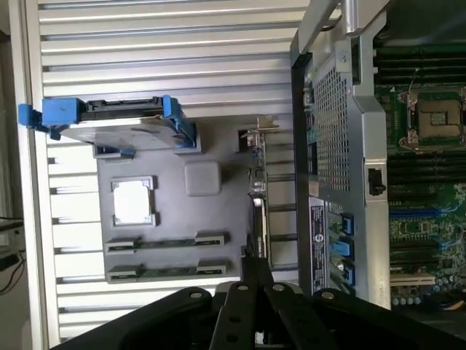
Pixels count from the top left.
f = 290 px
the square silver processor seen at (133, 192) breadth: 4.8cm
